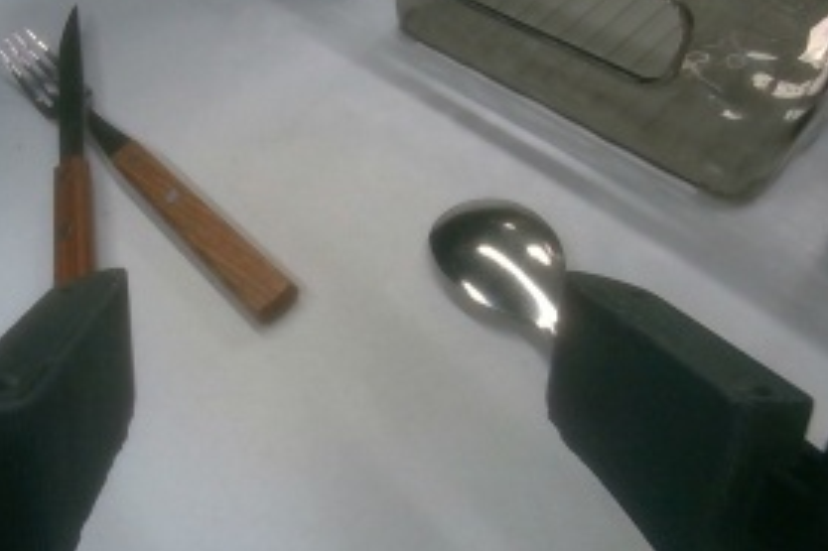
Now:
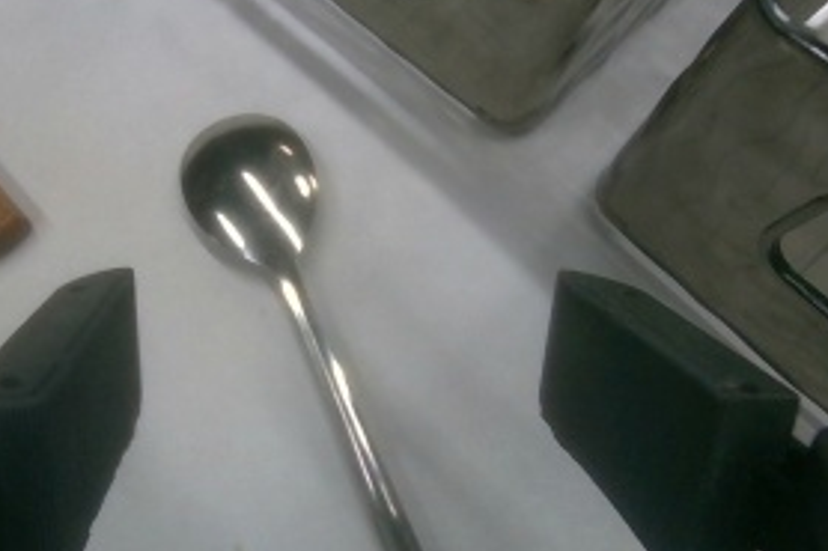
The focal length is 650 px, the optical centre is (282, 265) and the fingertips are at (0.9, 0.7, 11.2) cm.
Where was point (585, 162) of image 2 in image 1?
[817, 225]
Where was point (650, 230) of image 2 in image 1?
out of view
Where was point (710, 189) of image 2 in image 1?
out of view
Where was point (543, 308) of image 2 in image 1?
[805, 353]
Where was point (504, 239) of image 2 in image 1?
[750, 294]
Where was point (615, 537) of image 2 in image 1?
out of view
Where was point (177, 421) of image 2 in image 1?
[453, 464]
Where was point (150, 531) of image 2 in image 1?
out of view
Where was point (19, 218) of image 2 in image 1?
[291, 286]
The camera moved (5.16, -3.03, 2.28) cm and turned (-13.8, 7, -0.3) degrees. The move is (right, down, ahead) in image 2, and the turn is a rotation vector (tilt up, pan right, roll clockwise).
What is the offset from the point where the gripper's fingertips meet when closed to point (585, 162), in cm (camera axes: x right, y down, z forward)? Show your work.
Match in image 1: (817, 225)
Lens distortion: small
Without the rotation = (817, 225) rotated by (13.8, -7, 0.3) degrees = (715, 76)
Disparity in x = 715 − 585 = 130 px
Pixels from centre = 715 − 282 = 433 px
Depth = (focal length × move right − pixels from centre × move ahead) ÷ disparity = (650 × 5.16 − 433 × 2.28) ÷ 130 = (3354 − 987.24) ÷ 130 = 2366.76 ÷ 130 = 18.2 cm
Right of the camera = (x − centre x) × depth ÷ focal length = (585 − 282) × 18.2 ÷ 650 = 8.5 cm
Down from the camera = (y − centre y) × depth ÷ focal length = (162 − 265) × 18.2 ÷ 650 = -2.9 cm
From the fingertips = (right, down, depth) − fingertips = (8.5, -2.9, 18.2) − (0.9, 0.7, 11.2) = (7.6, -3.6, 7.0) cm
Between the fingers? no
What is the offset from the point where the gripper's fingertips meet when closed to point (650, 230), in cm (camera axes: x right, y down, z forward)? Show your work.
Match in image 1: out of view, so can't triangulate
Depth ≈ 15.7 cm
Right of the camera = (x − centre x) × depth ÷ focal length = (650 − 282) × 15.7 ÷ 650 = 8.9 cm
Down from the camera = (y − centre y) × depth ÷ focal length = (230 − 265) × 15.7 ÷ 650 = -0.8 cm
From the fingertips = (right, down, depth) − fingertips = (8.9, -0.8, 15.7) − (0.9, 0.7, 11.2) = (8.0, -1.5, 4.5) cm
Between the fingers? no
